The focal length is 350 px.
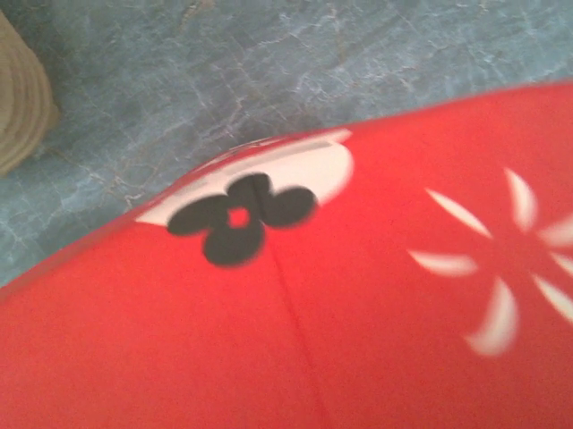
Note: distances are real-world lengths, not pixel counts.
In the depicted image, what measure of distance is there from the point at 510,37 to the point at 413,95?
8.2 cm

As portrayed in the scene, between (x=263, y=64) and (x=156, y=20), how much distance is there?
7.6 cm

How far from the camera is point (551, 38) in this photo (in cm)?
25.7

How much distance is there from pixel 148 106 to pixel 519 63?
272mm

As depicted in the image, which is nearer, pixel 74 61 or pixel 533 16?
pixel 74 61

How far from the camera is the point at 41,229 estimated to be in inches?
9.95

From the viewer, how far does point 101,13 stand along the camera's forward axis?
229 mm

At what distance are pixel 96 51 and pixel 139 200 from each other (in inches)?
4.07

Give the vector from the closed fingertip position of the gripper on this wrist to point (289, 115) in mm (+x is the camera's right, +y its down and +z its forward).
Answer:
(4, -106, 158)

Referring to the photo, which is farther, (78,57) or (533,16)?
(533,16)

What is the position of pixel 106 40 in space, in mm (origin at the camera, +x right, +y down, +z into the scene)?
(-117, -116, 232)

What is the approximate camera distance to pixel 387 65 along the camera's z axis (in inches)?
9.88

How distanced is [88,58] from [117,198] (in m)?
0.096

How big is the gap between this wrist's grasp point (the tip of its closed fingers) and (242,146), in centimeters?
17.8

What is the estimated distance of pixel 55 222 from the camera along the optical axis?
0.253m

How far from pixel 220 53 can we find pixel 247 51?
18 millimetres

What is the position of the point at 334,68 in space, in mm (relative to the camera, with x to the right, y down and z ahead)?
(37, -104, 248)

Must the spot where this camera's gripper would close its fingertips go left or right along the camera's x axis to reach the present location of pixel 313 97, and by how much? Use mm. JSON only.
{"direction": "right", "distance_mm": 21}

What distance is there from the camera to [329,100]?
0.828 feet

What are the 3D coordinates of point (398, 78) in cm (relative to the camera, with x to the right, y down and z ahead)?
(8.4, -9.9, 25.3)

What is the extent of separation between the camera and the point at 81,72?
0.235 metres

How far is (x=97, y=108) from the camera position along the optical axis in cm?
24.0

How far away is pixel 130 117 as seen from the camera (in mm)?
243
